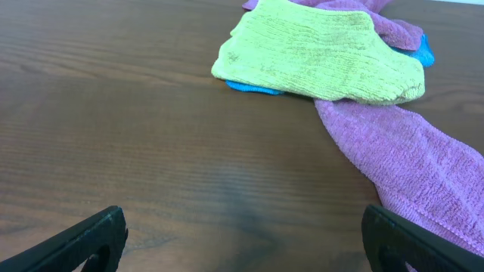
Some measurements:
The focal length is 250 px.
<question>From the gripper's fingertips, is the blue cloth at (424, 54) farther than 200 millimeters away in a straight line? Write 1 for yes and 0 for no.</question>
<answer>1</answer>
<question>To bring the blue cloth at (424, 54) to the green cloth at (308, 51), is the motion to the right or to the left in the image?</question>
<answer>left</answer>
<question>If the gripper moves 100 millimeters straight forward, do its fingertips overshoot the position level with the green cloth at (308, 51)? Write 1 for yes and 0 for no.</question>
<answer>0</answer>
